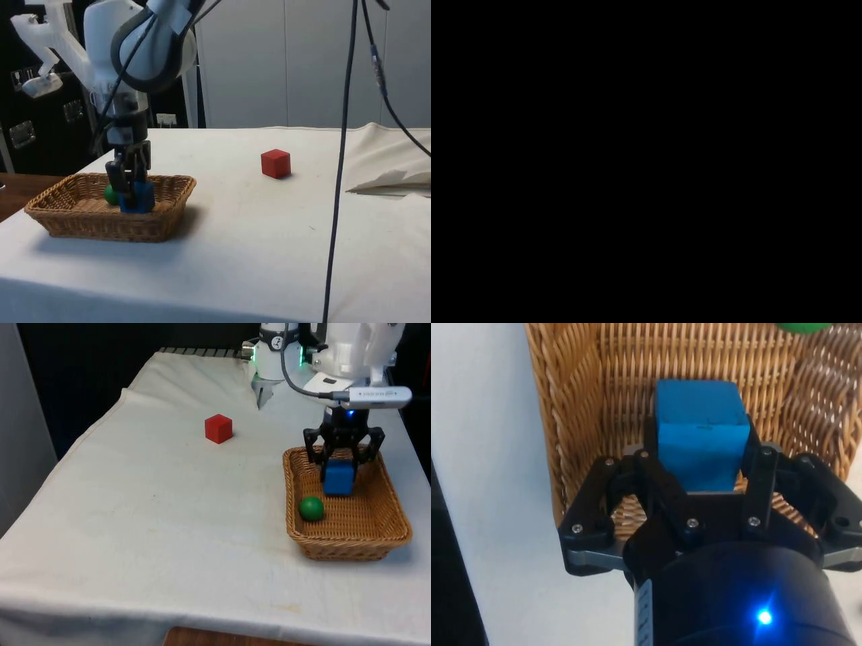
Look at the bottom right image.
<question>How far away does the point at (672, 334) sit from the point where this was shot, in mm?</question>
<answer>Roughly 249mm.</answer>
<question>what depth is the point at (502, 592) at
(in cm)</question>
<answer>Around 44.3cm.</answer>
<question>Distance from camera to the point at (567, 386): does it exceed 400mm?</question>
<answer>no</answer>
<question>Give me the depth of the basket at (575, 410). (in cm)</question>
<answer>That's 24.6cm.</answer>
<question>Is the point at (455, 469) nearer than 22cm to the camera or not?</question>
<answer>no</answer>
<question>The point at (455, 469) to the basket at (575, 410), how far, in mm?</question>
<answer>About 150mm.</answer>
